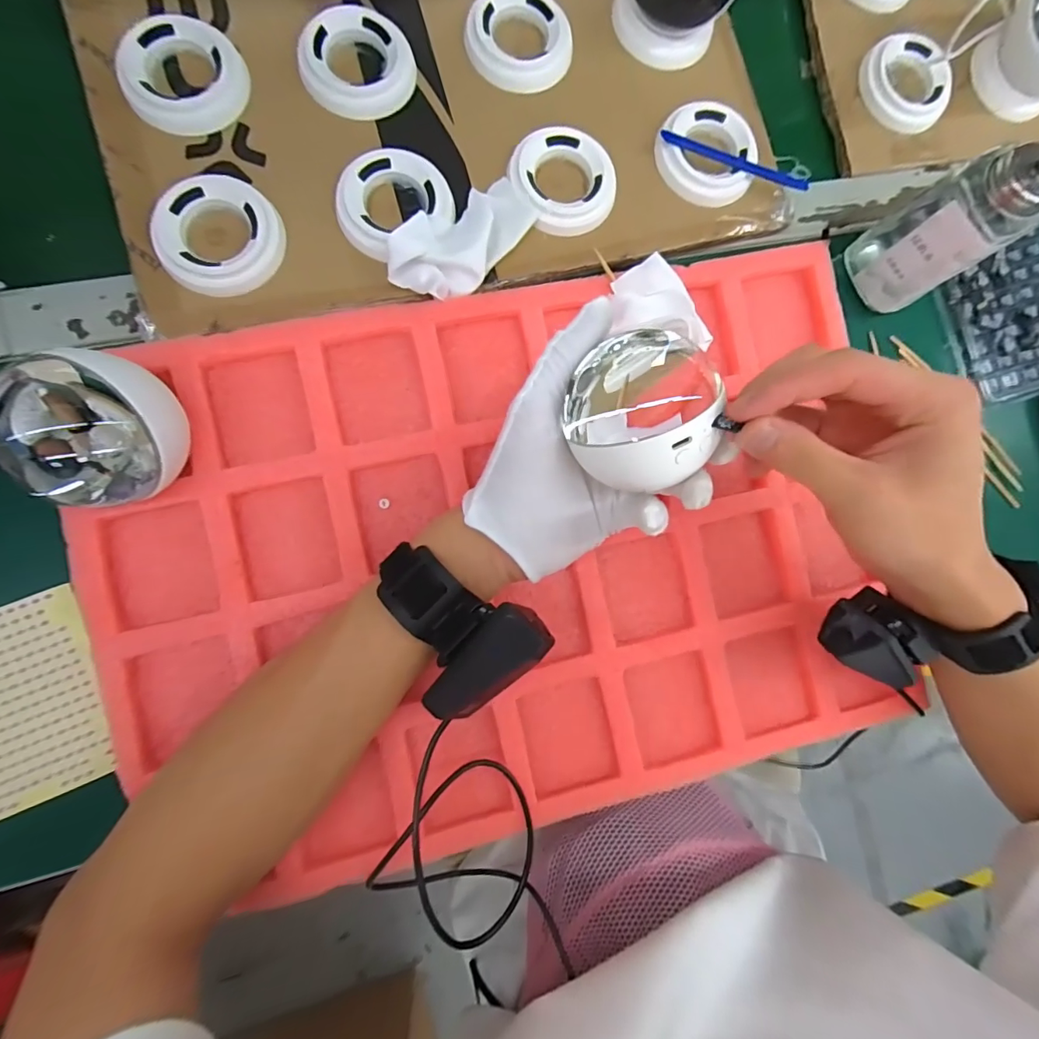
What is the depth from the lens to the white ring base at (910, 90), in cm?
36.5
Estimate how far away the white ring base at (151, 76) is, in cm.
29.5
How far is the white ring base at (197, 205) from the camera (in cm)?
28.9
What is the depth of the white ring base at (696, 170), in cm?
33.2
